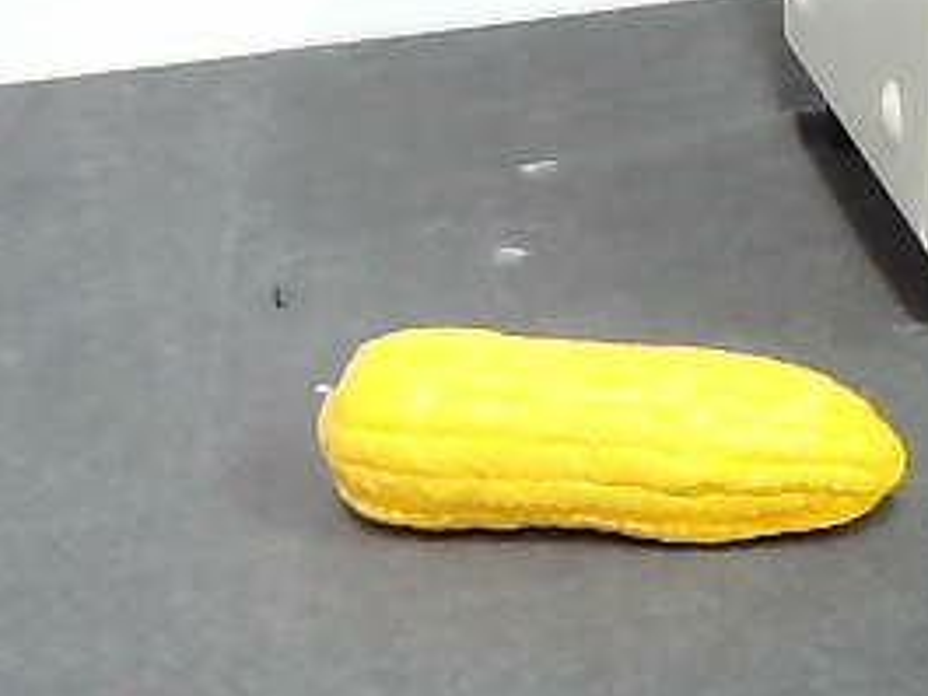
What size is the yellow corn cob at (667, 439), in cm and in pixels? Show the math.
Physical span ≈ 13.5 cm
Edge pixels: (319, 423), (904, 450)
Apparent span = sqrt((904 - 319)^2 + (450 - 423)^2) = 586 px
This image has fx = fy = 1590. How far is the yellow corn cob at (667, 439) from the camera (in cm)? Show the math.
Distance from the camera = focal length * physical span / apparent span = 1590 * 13.5 / 586 = 36.6 cm
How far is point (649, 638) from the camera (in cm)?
34.3
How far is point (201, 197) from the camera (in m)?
0.59
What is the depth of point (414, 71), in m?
0.69
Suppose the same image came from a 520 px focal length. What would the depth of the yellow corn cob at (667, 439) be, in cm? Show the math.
Distance from the camera = focal length * physical span / apparent span = 520 * 13.5 / 586 = 12.0 cm
